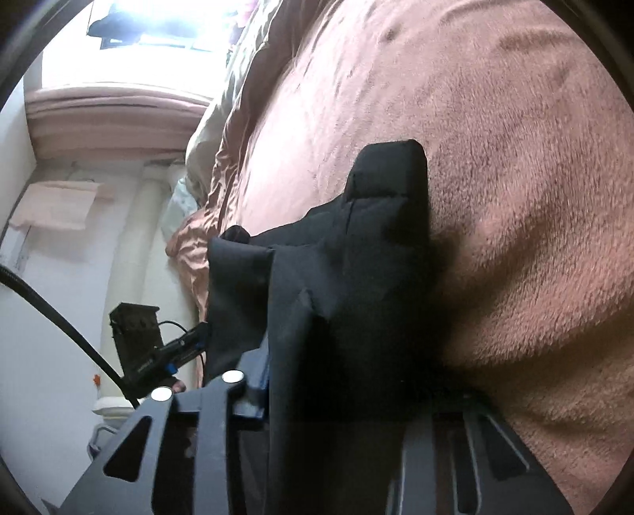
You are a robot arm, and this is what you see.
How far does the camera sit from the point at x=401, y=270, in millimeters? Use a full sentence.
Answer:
In this image, the depth of the point at x=401, y=270 is roughly 83 millimeters.
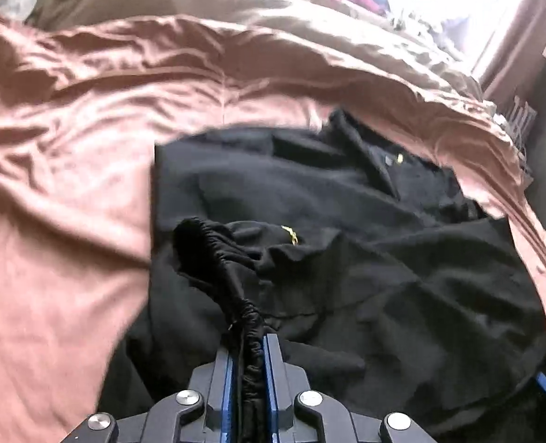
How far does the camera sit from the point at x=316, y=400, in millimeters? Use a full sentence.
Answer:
In this image, the depth of the point at x=316, y=400 is roughly 70 millimeters.
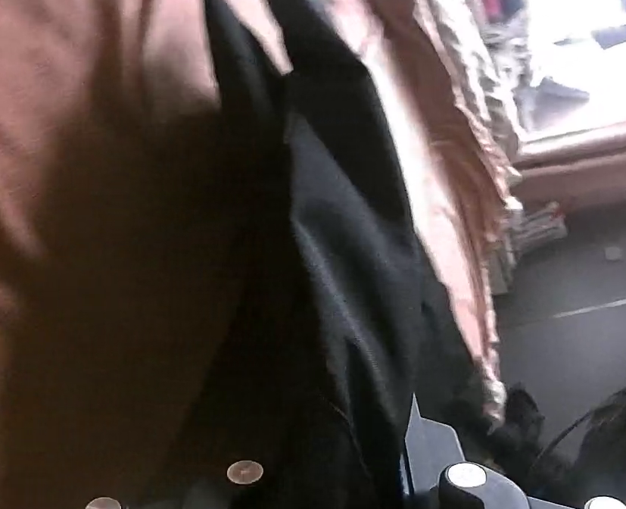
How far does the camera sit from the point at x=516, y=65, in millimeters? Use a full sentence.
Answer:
In this image, the depth of the point at x=516, y=65 is roughly 1784 millimeters.
